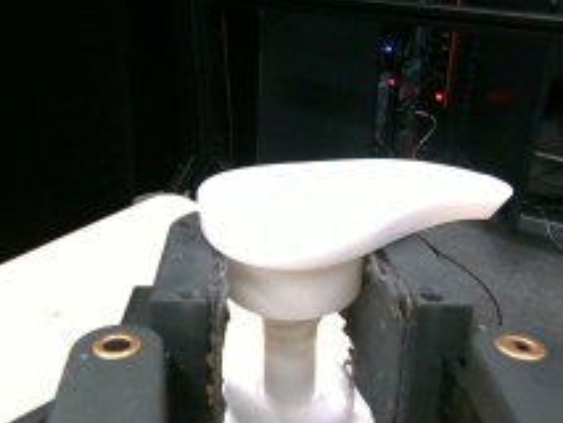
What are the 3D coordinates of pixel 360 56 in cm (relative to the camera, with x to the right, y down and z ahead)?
(20.1, -39.8, 150.7)

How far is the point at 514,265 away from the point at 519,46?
59.1 cm

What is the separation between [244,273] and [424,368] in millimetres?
31

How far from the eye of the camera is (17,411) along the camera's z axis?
378mm

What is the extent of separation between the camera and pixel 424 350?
0.258ft

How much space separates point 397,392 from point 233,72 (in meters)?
1.558

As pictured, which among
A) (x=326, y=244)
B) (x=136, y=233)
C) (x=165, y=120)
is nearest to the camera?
(x=326, y=244)

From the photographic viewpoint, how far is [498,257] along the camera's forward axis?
1690 millimetres

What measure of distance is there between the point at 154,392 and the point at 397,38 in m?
1.947

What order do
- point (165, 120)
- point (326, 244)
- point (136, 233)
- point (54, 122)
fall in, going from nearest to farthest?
point (326, 244)
point (136, 233)
point (54, 122)
point (165, 120)

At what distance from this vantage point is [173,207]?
0.644m

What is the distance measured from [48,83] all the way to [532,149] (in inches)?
46.81

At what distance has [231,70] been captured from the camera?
157.6cm

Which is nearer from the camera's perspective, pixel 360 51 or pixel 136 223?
pixel 136 223

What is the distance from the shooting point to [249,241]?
0.286 feet

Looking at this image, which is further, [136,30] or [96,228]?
[136,30]

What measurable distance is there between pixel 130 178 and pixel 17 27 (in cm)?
51.1

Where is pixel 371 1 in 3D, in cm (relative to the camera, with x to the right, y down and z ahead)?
(16.7, -39.6, 110.4)

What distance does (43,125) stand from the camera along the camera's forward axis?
4.275 feet

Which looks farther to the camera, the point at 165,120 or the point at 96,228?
the point at 165,120

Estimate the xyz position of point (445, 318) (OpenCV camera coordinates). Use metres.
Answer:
(0.022, 0.014, 0.078)

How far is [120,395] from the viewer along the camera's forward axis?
0.059 m

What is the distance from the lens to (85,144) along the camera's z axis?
1414 mm
